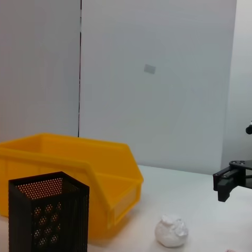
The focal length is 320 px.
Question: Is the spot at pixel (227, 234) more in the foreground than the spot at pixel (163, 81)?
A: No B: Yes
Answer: B

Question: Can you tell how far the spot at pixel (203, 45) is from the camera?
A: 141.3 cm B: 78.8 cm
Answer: B

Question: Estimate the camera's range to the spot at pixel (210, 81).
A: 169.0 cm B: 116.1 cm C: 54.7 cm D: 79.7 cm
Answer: D

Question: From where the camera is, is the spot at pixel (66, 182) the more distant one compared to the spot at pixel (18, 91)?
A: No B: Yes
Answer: A

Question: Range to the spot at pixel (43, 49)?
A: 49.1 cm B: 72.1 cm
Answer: B

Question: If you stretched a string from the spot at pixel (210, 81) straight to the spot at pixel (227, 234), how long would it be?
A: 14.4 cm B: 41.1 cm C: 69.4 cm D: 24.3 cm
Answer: B

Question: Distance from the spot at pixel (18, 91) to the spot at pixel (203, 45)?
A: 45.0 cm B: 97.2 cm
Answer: A

